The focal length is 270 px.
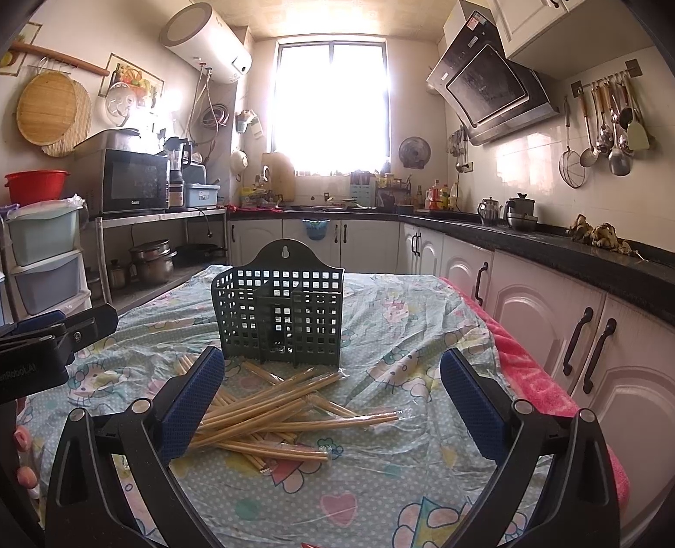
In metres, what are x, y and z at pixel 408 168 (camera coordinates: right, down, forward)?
(0.631, -0.941, 2.185)

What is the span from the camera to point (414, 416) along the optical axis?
0.798 ft

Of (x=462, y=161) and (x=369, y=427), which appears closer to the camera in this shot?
(x=369, y=427)

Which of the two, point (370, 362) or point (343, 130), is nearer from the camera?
point (370, 362)

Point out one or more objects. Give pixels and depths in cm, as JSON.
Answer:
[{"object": "dark green lattice utensil holder", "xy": [281, 315], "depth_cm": 33.6}, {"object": "black counter", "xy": [552, 252], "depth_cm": 36.1}, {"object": "red towel", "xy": [530, 373], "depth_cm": 29.2}]

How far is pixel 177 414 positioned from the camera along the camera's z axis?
6.4 cm

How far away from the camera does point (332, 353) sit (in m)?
0.342

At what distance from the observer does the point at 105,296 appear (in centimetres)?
70.8

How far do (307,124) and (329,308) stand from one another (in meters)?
2.420

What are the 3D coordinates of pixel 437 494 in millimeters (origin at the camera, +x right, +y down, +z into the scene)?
(81, 175, 147)

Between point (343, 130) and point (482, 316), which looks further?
point (343, 130)

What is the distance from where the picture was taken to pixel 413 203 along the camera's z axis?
2145 mm

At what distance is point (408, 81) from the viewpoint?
201.6cm

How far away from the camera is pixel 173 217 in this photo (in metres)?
1.144

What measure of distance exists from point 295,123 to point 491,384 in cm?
265.5

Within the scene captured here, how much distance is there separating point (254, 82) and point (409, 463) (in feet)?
9.504

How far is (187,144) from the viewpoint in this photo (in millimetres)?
1212

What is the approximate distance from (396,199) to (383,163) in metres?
0.385
